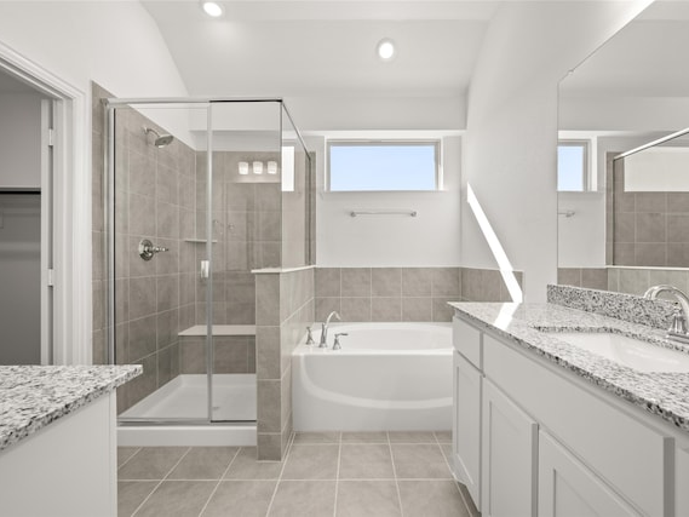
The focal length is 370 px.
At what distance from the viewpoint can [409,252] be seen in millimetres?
3337

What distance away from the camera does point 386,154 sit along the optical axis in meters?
3.43

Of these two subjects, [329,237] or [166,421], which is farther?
[329,237]

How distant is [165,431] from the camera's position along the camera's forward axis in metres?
2.22

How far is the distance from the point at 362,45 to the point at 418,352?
2.39m

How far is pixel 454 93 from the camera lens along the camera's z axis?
313cm

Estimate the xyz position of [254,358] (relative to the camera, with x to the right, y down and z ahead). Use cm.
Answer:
(-54, 60, 222)

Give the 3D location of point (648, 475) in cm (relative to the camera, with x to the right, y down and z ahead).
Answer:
(53, 38, 63)

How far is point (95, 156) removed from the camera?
7.12 ft

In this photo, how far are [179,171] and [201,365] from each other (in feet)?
4.19

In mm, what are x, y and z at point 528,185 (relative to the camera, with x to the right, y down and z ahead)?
(1091, -430, 2144)

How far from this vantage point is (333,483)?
182cm

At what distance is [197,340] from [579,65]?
259 cm

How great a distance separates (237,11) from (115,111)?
122cm

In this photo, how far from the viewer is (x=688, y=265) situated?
45.3 inches

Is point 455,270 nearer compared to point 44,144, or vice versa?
point 44,144

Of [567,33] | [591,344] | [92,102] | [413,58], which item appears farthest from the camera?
[413,58]

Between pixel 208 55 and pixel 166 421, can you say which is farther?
pixel 208 55

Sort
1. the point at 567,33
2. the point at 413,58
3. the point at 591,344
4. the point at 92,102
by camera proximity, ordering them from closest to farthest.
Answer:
the point at 591,344, the point at 567,33, the point at 92,102, the point at 413,58

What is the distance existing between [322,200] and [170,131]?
1360 mm

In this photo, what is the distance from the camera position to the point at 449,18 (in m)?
2.72

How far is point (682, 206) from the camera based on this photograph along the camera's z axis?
3.87 feet

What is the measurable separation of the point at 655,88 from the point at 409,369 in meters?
1.84
